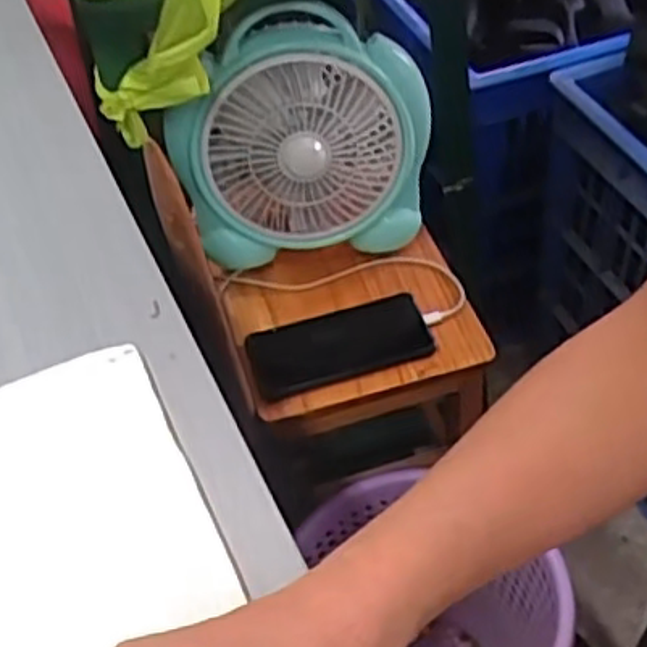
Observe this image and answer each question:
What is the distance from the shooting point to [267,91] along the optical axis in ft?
2.665

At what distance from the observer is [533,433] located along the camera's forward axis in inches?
13.86

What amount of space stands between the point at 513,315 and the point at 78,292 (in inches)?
35.63

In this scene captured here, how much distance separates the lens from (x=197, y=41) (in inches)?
27.37

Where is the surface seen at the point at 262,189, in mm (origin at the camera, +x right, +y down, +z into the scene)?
(-57, -125, 855)

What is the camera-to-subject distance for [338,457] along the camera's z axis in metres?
1.132

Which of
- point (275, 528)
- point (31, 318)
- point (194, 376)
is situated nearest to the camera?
point (275, 528)

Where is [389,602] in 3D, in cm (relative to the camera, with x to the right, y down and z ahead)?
(2.2, 9.3, 30.0)

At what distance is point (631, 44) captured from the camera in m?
1.022

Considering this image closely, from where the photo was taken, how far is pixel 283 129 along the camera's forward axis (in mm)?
818

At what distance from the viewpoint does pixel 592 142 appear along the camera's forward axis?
949mm

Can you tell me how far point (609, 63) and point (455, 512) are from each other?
0.824 m

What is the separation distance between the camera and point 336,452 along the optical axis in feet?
3.708

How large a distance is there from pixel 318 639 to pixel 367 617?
0.019 metres

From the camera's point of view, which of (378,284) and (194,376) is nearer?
(194,376)

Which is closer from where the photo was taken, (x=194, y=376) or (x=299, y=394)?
(x=194, y=376)

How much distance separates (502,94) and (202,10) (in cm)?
44.1

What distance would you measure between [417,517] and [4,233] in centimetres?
33.0

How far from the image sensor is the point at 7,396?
0.432m

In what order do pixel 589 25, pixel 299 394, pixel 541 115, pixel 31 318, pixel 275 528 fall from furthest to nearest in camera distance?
pixel 589 25 → pixel 541 115 → pixel 299 394 → pixel 31 318 → pixel 275 528

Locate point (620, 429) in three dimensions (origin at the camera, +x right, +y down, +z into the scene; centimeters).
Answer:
(12.1, 4.4, 36.1)

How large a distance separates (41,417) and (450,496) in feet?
0.652

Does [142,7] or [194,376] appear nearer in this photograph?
[194,376]
